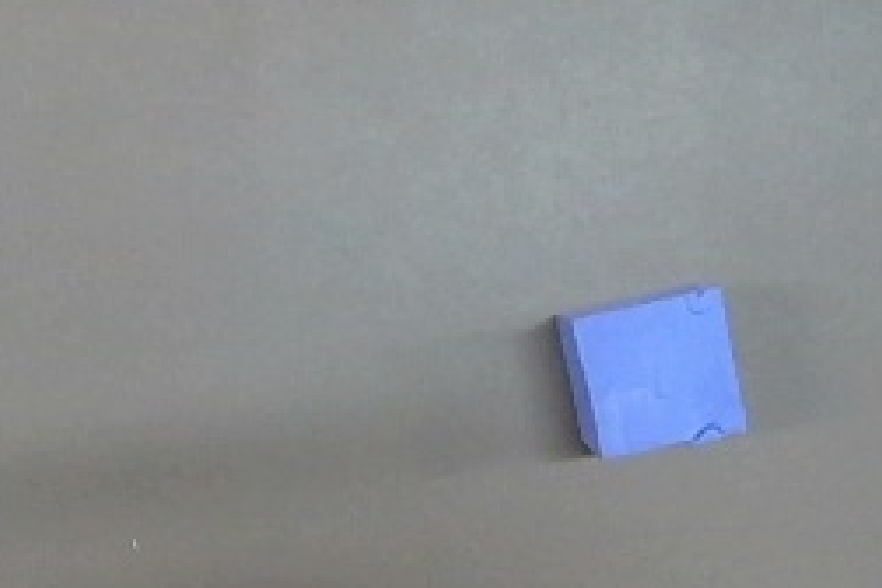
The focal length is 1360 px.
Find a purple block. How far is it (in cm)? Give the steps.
Position in the image: (649, 362)
Edges: (574, 391), (732, 359)
Size in pixels = sqrt((732 - 574)^2 + (391 - 359)^2) = 161 px
True size ≈ 6.4 cm
Depth = focal length * true size / size in pixels = 1360 * 6.4 / 161 = 54.1 cm
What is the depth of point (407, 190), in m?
0.606
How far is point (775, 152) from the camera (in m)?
0.597
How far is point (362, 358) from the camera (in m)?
0.611
